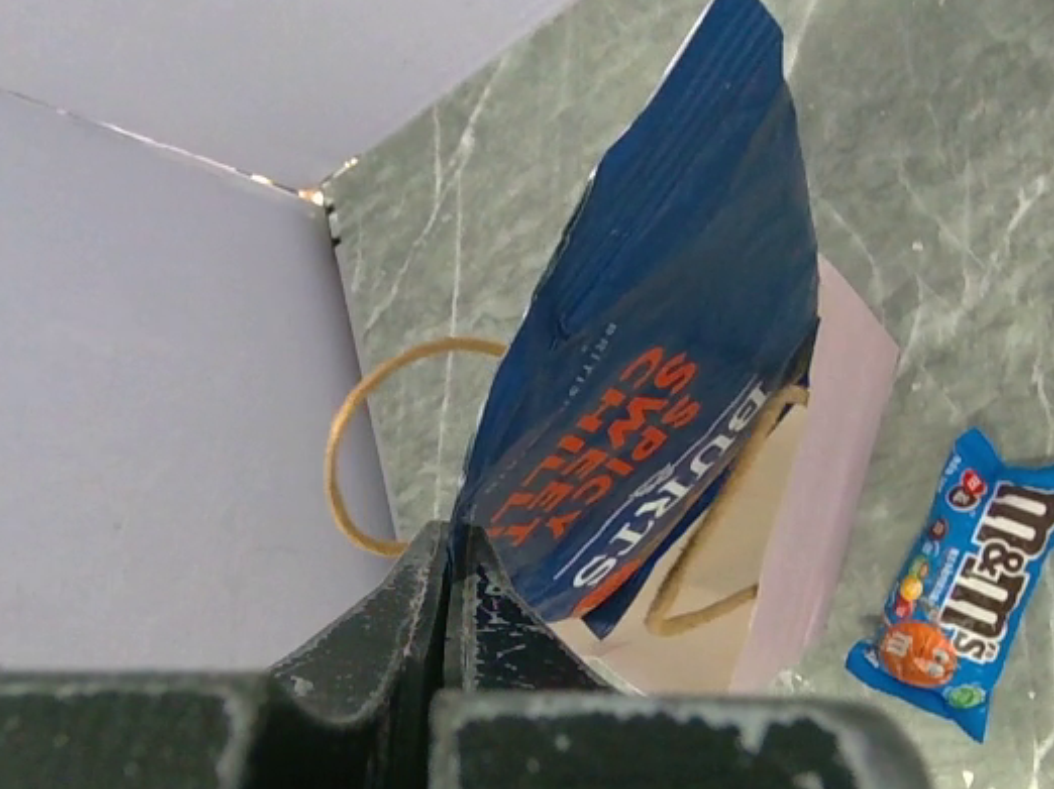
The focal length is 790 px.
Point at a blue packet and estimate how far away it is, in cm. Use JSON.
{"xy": [939, 648], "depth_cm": 35.3}
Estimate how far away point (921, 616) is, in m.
0.356
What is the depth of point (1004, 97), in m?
0.369
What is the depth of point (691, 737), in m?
0.033
